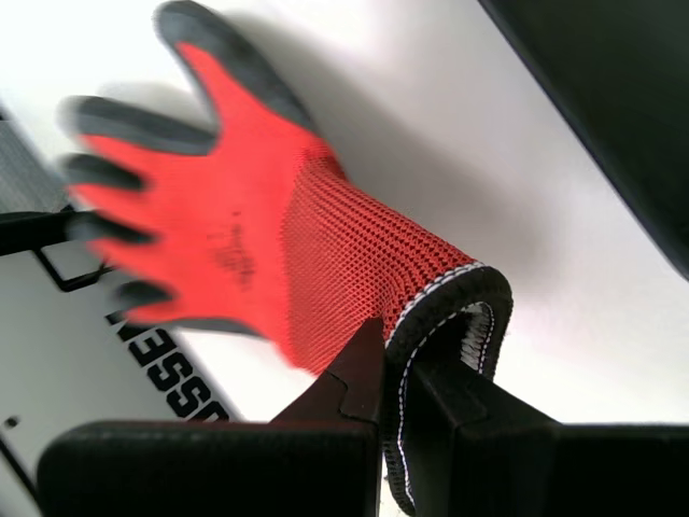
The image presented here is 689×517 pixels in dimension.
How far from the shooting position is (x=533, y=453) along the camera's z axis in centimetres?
3.8

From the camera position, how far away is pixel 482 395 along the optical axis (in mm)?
65

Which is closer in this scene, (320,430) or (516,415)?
(320,430)

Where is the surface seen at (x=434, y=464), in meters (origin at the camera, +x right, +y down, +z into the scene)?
(0.013, 0.033, 0.067)

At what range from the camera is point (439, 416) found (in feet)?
0.208

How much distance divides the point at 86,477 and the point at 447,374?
0.055 m

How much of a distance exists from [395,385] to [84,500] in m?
0.060

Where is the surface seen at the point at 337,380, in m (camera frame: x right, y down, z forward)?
(-0.002, 0.020, 0.070)

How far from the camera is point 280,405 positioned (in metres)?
0.243

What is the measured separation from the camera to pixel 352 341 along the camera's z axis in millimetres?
88

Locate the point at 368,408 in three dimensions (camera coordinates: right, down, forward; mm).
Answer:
(3, 22, 61)

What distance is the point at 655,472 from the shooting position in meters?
0.035

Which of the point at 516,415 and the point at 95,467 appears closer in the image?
the point at 95,467

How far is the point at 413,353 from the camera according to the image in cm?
8.2

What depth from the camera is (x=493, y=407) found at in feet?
0.201

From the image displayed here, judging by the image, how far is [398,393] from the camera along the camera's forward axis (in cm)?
8.7

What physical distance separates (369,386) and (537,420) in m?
0.025

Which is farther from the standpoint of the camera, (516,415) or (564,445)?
(516,415)

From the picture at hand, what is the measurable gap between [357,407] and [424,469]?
0.88 inches

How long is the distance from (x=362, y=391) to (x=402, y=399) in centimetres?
2.3
